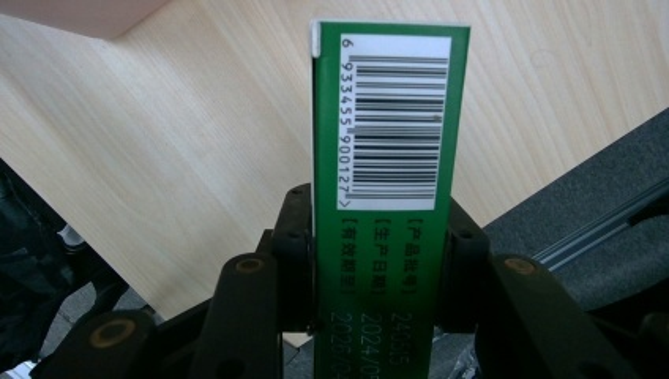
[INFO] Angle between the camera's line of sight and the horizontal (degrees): 74 deg
